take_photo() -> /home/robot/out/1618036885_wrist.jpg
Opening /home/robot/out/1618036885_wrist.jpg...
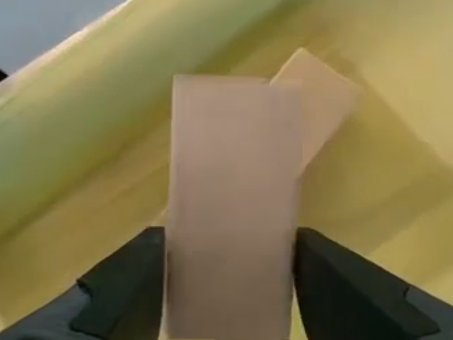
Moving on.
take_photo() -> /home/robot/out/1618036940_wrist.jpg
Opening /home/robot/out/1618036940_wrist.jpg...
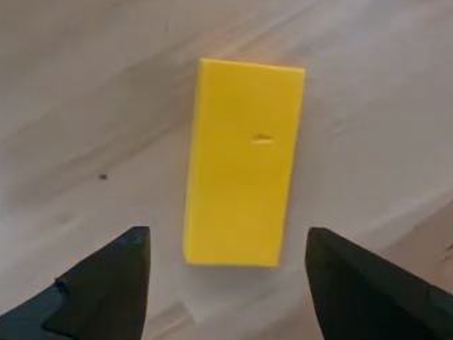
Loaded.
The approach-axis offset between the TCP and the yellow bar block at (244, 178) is 2.4 cm.
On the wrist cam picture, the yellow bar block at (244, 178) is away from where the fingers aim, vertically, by 1.0 cm up.
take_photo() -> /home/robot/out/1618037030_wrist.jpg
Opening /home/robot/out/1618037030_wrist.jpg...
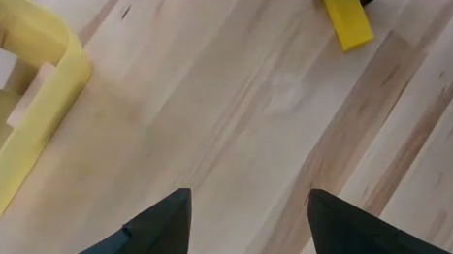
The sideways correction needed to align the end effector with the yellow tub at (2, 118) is 20.4 cm to the left.
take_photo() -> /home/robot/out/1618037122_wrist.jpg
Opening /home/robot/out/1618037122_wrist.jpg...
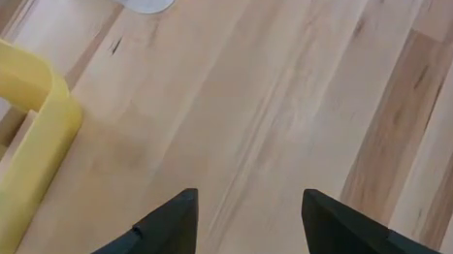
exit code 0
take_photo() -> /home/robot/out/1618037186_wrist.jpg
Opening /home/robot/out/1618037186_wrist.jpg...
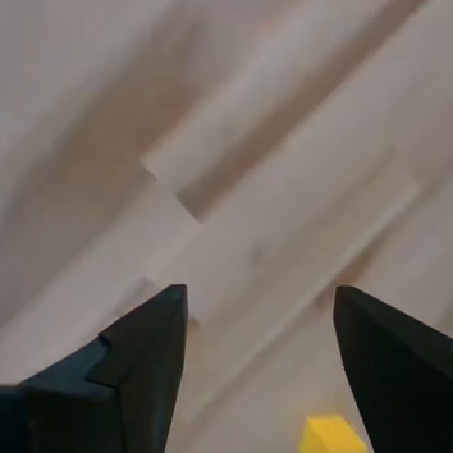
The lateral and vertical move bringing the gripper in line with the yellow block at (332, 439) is 5.7 cm to the right and 16.8 cm down.
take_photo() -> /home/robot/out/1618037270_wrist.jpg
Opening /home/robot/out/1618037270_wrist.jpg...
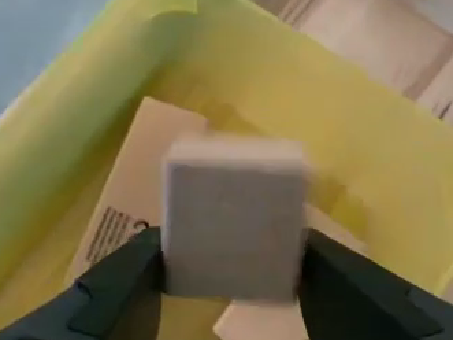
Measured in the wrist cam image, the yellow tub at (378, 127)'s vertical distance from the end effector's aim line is 2.1 cm up.
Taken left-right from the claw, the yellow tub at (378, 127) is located 4.8 cm to the right.
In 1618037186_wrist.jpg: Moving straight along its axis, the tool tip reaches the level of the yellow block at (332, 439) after 11.6 cm.
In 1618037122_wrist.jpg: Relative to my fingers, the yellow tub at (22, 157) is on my left.
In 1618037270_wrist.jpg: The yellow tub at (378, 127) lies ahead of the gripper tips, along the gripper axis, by 4.1 cm.
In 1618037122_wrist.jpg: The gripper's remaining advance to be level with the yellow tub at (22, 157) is 6.8 cm.
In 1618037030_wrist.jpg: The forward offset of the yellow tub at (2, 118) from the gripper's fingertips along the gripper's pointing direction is 16.4 cm.
